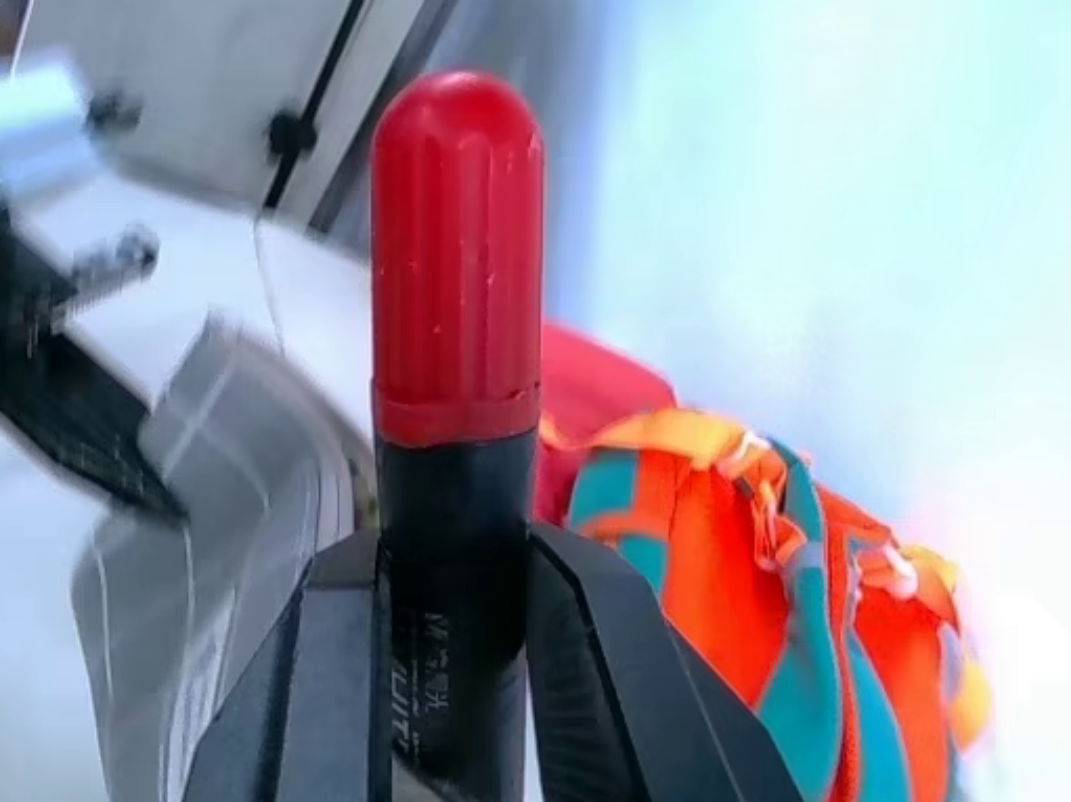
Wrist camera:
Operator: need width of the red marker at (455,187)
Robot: 1.7 cm
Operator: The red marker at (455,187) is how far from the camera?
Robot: 7.7 cm
